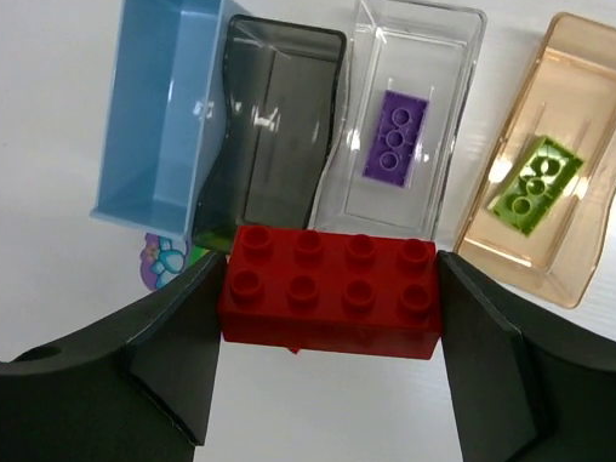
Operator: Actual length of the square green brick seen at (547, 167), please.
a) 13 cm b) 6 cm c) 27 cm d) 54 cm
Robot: b
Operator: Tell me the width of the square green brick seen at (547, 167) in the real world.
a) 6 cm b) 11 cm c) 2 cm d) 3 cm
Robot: d
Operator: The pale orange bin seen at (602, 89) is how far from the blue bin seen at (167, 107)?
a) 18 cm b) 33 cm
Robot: b
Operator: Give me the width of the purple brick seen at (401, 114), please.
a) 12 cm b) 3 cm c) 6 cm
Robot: b
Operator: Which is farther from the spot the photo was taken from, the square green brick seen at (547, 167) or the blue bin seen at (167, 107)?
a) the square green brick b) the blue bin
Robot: b
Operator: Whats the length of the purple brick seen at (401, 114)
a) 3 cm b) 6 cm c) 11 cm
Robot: b
